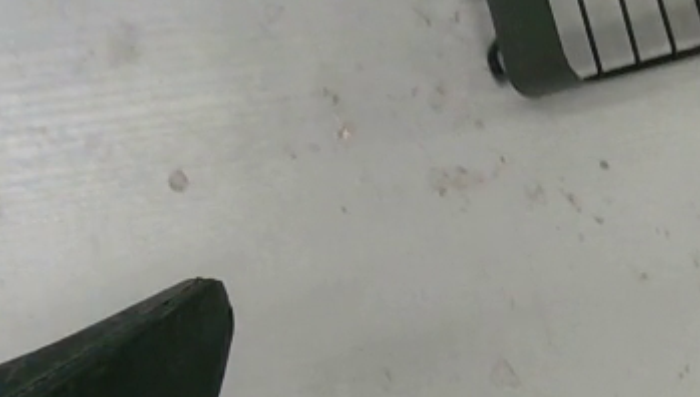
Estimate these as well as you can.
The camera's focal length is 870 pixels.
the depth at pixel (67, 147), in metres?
Roughly 0.313 m.

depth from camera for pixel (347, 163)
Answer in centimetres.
33.1 cm.

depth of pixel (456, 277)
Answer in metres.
Close to 0.338 m.

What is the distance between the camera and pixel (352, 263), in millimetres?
Depth: 330 mm.

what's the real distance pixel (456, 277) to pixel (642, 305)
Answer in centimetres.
Just about 8.4 cm.

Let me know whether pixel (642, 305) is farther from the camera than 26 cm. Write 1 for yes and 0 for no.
1

